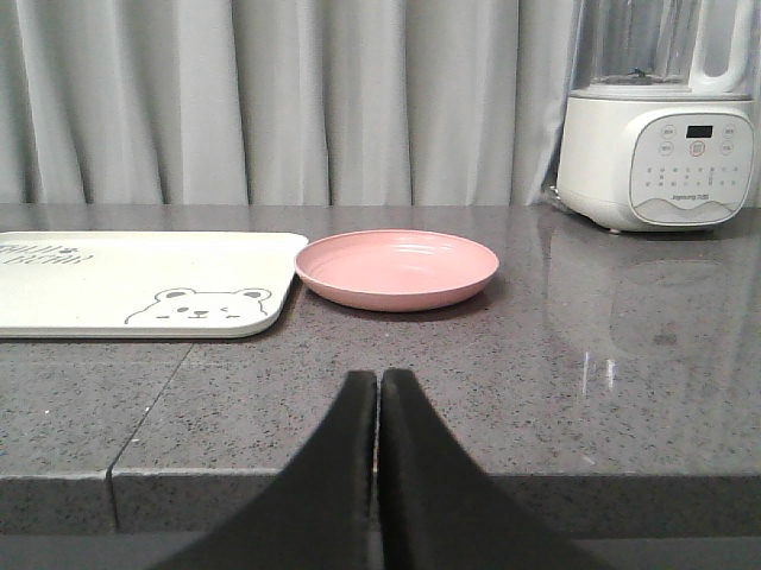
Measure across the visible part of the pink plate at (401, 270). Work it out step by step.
Physical span ≈ 18.6 cm
Opposite edges: (296, 270), (495, 270)
Apparent span = 495 − 296 = 199 px
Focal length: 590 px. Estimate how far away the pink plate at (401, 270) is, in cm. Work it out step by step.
Distance = focal length × physical span / apparent span = 590 × 18.6 / 199 = 55.1 cm
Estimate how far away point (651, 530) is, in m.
0.328
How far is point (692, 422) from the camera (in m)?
0.360
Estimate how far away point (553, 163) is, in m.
0.897
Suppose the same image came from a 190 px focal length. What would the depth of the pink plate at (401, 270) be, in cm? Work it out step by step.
Distance = focal length × physical span / apparent span = 190 × 18.6 / 199 = 17.8 cm
